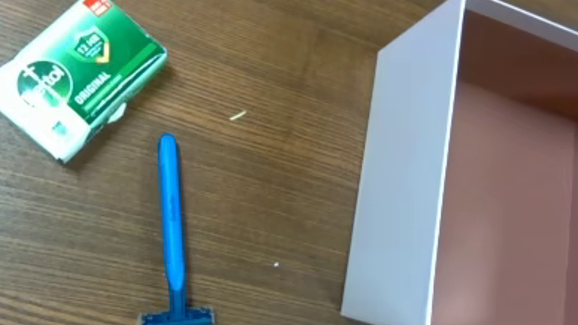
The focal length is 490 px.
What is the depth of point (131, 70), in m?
0.27
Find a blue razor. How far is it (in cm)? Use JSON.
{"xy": [180, 318], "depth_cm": 27.6}
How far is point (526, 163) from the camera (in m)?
0.38
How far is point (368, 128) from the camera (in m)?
0.34
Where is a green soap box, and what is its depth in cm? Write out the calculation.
Pixel: (70, 79)
Endpoints: (20, 126), (137, 25)
Size in pixels = √((137 - 20)² + (126 - 25)²) = 155 px
Actual size ≈ 8.5 cm
Depth = focal length × actual size / size in pixels = 490 × 8.5 / 155 = 26.9 cm
